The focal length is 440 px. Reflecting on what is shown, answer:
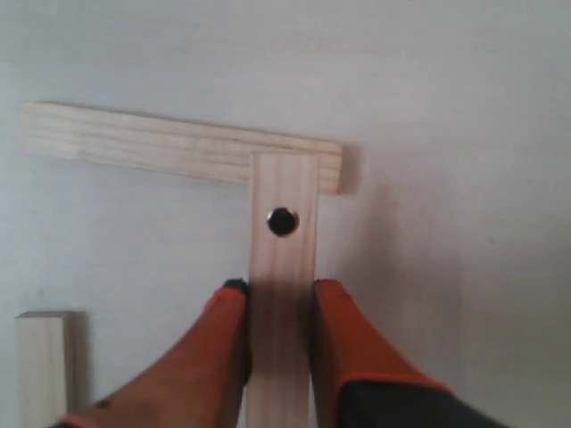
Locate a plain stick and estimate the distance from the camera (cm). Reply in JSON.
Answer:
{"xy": [161, 147], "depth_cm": 15.0}

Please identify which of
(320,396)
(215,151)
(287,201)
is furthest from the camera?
(215,151)

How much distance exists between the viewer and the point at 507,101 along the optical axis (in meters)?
0.149

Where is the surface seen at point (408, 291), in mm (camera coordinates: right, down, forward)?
(42, 33, 152)

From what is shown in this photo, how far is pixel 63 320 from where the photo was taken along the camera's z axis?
153 mm

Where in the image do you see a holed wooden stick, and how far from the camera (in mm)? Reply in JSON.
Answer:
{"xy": [283, 268], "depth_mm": 104}

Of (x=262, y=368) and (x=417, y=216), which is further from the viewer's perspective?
(x=417, y=216)

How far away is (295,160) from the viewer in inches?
4.01

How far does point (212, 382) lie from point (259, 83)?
10.7 centimetres

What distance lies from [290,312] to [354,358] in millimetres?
26

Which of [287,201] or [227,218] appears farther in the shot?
[227,218]

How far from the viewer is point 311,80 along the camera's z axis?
5.94 inches

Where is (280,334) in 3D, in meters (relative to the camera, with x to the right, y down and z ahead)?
(-0.001, 0.033, 0.103)

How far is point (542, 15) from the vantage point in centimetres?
14.8

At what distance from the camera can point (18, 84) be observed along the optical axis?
155mm

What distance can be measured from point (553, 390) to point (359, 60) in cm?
13.1

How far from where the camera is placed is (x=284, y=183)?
0.335ft

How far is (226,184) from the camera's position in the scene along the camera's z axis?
151 mm

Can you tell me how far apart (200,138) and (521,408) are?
0.143 m
